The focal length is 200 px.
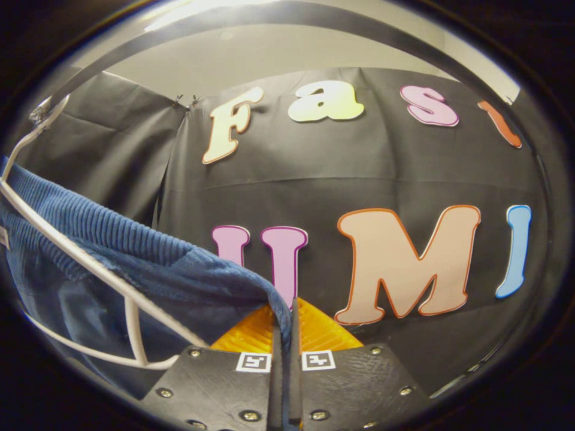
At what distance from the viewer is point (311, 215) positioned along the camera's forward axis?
43.2cm

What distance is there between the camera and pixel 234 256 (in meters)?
0.490

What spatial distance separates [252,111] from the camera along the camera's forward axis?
2.003 ft

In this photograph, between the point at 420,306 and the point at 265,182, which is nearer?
the point at 420,306

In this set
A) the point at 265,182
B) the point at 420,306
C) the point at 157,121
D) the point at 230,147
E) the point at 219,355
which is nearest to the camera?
the point at 219,355

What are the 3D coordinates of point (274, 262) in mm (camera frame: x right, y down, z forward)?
(-32, 125, 436)

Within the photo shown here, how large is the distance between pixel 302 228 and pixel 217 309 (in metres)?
0.317

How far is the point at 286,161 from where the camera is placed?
19.42 inches

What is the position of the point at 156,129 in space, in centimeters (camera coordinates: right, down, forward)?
(-61.5, -46.5, 65.1)

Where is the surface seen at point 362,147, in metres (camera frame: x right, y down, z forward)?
(0.188, -0.195, 0.428)

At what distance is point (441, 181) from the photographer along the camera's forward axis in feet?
1.099

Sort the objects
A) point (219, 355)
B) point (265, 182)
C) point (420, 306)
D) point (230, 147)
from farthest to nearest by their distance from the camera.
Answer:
point (230, 147) > point (265, 182) > point (420, 306) > point (219, 355)

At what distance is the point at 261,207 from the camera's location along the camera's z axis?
0.487 metres

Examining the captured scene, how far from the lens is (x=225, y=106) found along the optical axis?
26.91 inches

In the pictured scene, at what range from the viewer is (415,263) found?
12.50 inches

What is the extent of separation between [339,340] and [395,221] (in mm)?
328

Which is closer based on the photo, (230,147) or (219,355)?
(219,355)

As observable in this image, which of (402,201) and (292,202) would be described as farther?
(292,202)

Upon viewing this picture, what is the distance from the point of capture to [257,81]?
26.85 inches

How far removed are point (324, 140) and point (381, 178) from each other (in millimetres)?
191

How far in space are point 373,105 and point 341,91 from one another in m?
0.133

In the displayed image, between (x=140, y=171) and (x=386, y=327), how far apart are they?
3.252 ft

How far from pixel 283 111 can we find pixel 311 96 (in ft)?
0.388
